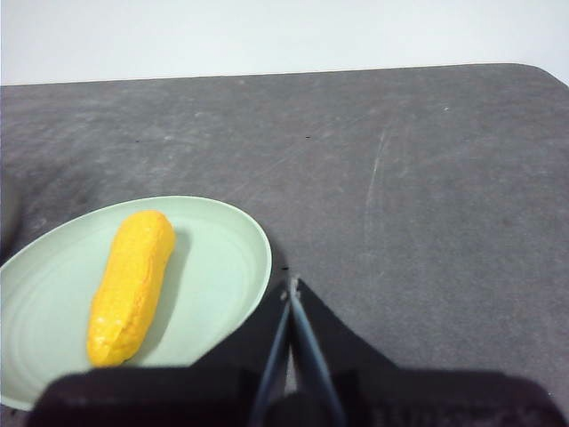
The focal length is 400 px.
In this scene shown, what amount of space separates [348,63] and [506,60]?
0.895 ft

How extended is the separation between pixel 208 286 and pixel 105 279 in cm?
7.0

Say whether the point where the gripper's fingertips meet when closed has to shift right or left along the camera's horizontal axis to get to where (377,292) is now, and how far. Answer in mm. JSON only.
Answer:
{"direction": "right", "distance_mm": 61}

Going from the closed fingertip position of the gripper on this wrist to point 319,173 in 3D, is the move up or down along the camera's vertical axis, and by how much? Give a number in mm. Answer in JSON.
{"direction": "up", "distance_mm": 68}

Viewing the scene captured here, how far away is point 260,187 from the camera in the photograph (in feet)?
1.369

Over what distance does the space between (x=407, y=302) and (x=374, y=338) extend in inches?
1.56

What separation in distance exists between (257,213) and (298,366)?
273 mm

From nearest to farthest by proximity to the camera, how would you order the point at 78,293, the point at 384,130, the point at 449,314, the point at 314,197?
the point at 449,314 < the point at 78,293 < the point at 314,197 < the point at 384,130

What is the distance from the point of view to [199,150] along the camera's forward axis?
1.642ft

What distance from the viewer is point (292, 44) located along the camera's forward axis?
2.371 ft

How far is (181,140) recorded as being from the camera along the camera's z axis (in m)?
0.528

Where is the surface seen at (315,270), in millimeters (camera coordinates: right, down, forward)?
(18, 45, 308)

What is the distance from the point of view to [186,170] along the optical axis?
459 millimetres

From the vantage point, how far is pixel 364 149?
472 mm

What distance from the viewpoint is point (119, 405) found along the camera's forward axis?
5.2 cm

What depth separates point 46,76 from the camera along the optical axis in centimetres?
80.7

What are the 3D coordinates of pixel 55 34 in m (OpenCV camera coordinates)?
(-0.442, -0.334, 0.752)

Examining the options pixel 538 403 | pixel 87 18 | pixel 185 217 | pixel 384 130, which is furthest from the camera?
pixel 87 18

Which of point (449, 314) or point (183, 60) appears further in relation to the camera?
point (183, 60)

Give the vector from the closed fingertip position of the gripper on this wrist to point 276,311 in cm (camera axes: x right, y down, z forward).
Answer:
(-0.4, 0.0, -3.0)

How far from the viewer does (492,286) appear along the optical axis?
0.282 meters

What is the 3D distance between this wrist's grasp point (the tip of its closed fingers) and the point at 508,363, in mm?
171

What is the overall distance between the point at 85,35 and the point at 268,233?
25.20 inches

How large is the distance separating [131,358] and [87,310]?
0.200 feet

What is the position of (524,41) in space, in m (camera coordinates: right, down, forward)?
(0.393, -0.289, 0.679)

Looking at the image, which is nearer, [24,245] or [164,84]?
[24,245]

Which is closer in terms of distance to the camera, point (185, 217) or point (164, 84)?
point (185, 217)
